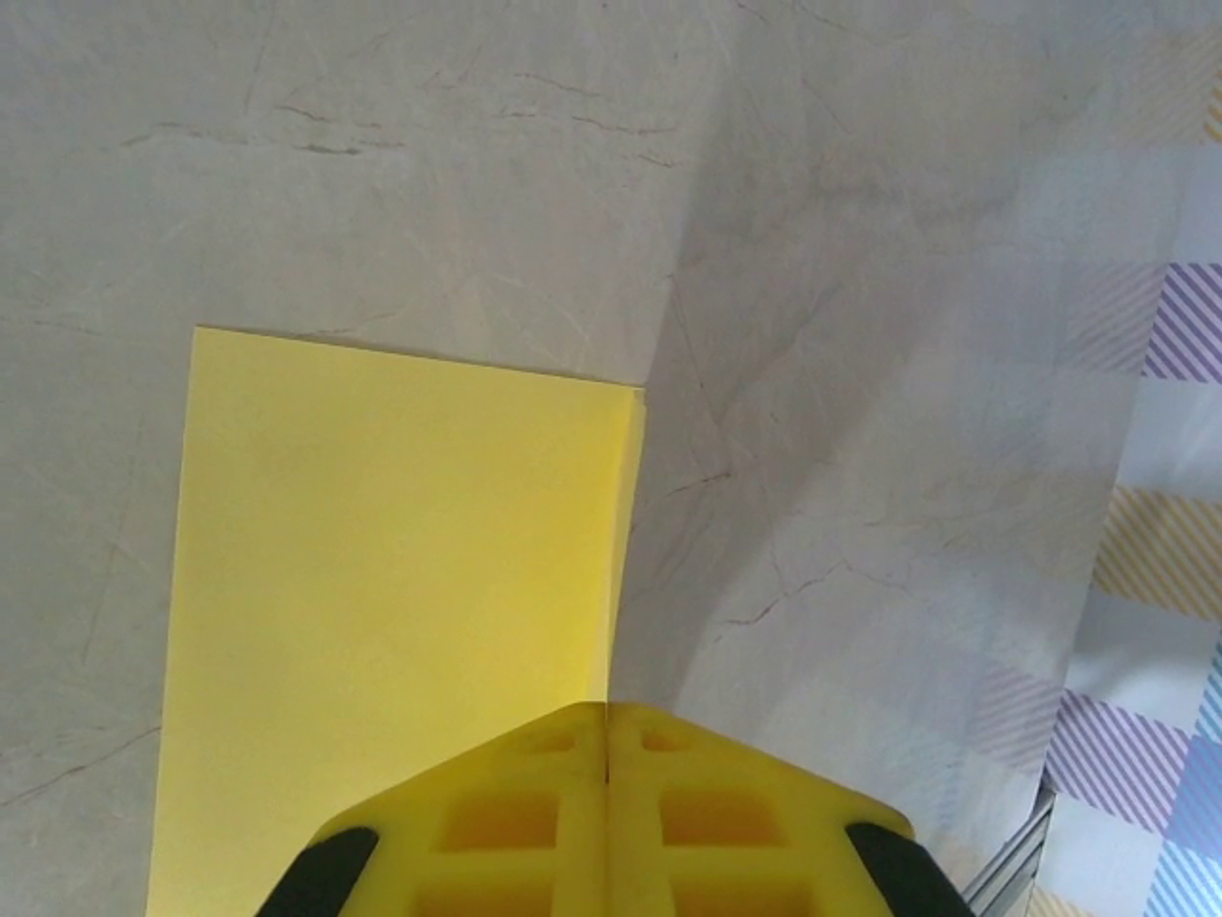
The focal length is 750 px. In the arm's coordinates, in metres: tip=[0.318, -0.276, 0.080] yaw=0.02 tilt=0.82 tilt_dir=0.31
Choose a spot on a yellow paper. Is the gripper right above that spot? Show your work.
Yellow paper: pixel (405, 524)
Where the gripper would land: (368, 607)
Error right in the picture ≈ 0.008 m
Error up in the picture ≈ 0.014 m
Picture right, in the arm's axes = (cos(yaw), sin(yaw)) = (cos(0.02), sin(0.02)) = (1.000, 0.020)
Picture up, in the arm's axes = (-sin(yaw), cos(yaw)) = (-0.020, 1.000)
Move = error right × picture right + error up × picture up = 0.008 × (1.000, 0.020) + 0.014 × (-0.020, 1.000) = (0.008, 0.014) m
New position = tip + move = (0.318, -0.276) + (0.008, 0.014) = (0.326, -0.262) m
Distance to move = √(0.008² + 0.014²) = 0.016 m
Lined up (within 0.02 m)? 0.016 < 0.02, so yes
